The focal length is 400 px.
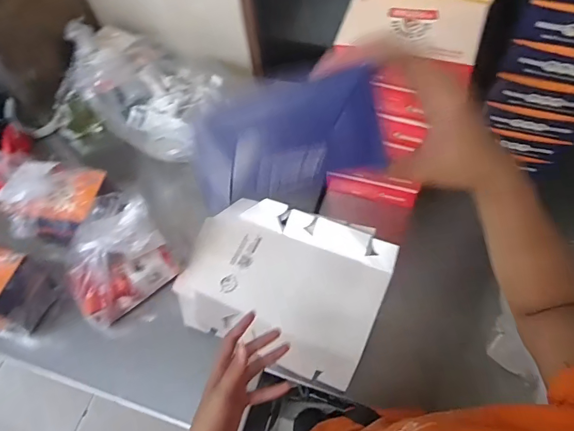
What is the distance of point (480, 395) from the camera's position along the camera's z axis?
2.312 feet

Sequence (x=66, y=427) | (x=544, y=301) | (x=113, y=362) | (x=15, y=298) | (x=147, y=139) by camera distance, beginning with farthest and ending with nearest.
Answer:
(x=66, y=427)
(x=147, y=139)
(x=113, y=362)
(x=15, y=298)
(x=544, y=301)

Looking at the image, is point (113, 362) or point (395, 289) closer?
point (395, 289)

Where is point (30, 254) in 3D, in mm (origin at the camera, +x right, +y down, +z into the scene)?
(-457, 68, 718)

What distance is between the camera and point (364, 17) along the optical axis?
0.552 meters

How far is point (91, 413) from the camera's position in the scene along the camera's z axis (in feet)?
4.685

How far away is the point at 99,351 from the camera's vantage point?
84.3cm

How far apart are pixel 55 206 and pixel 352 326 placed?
582 millimetres

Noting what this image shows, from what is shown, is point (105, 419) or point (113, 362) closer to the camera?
point (113, 362)

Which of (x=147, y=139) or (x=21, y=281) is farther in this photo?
(x=147, y=139)

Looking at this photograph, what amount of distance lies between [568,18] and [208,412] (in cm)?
68.4

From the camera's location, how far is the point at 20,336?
0.732 m

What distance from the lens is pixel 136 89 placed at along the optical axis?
95.8 centimetres

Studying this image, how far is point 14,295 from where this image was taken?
69.7 cm

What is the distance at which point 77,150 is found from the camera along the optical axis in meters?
1.014

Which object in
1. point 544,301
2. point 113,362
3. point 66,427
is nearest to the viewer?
point 544,301

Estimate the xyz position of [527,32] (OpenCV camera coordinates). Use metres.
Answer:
(0.346, -0.264, 0.581)

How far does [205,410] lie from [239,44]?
0.806m

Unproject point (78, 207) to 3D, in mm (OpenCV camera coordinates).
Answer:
(-396, -15, 764)

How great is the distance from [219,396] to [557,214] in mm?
956

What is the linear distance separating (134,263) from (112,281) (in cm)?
5.0

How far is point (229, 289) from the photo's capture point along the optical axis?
0.772 m

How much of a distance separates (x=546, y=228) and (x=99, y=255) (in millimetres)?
636
